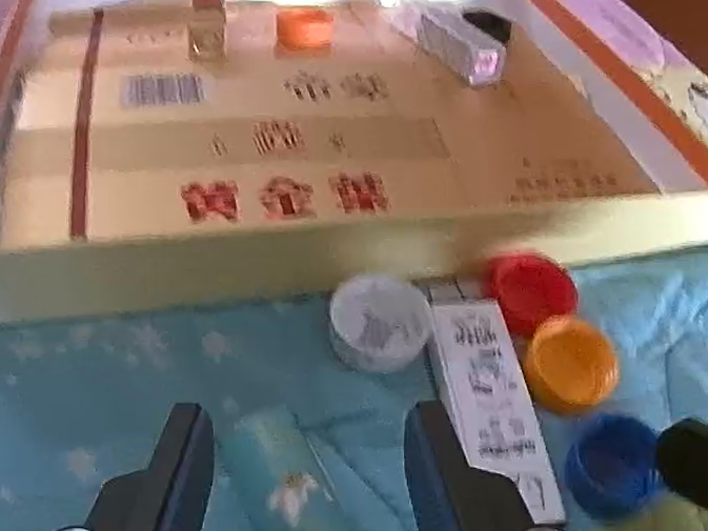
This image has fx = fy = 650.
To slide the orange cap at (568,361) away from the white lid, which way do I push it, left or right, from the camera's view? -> right
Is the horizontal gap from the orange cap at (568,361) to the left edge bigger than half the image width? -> yes
